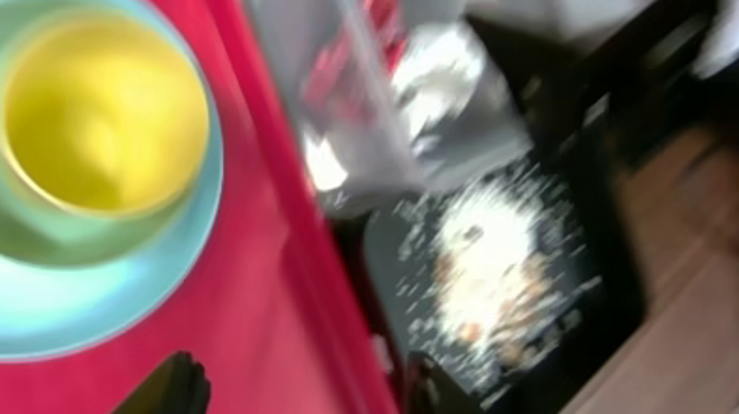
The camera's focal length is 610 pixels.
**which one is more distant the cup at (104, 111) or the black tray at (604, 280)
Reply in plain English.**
Seen from the camera, of the cup at (104, 111) and the black tray at (604, 280) the further one is the black tray.

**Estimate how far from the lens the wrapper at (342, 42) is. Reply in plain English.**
Measured from the camera, the wrapper at (342, 42) is 30.3 centimeters away.

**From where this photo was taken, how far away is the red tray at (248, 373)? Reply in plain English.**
The depth of the red tray at (248, 373) is 33.1 centimeters.

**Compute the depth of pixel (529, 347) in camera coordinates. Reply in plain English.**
From the look of it, pixel (529, 347) is 47.7 centimeters from the camera.

